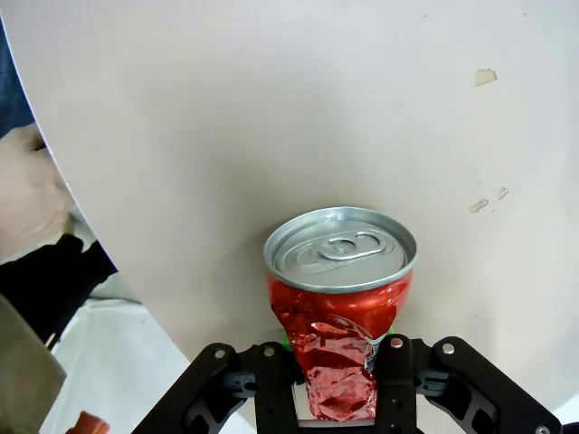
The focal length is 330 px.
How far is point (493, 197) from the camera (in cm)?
13.5
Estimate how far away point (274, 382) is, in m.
0.093
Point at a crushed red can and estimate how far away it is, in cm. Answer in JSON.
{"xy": [343, 312], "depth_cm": 10.6}
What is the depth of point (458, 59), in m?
0.110
